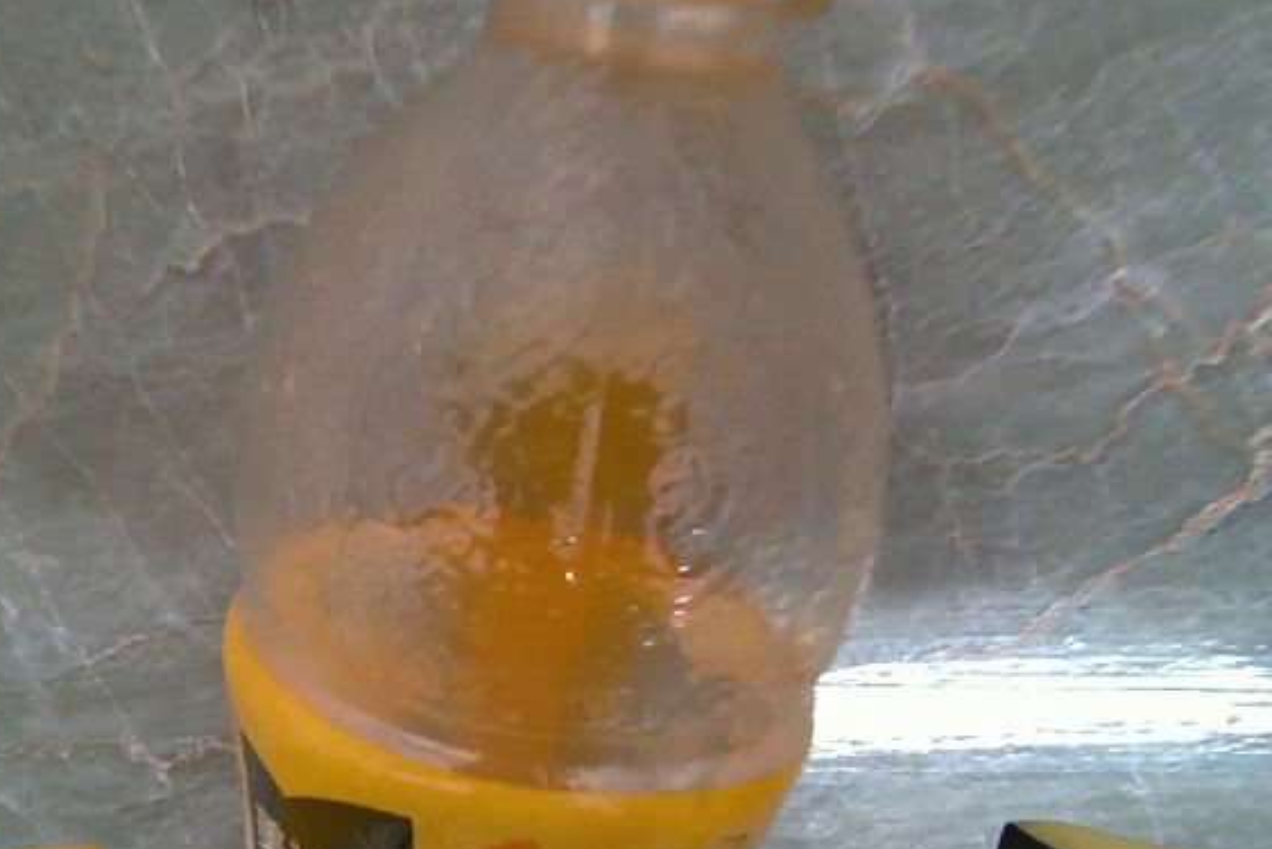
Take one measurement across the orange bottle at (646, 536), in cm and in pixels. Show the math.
True size ≈ 9.2 cm
Opposite edges: (241, 536), (877, 536)
Apparent size = 877 − 241 = 636 px
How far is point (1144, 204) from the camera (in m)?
0.105
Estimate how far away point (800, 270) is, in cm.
11.2
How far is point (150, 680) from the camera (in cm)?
14.7
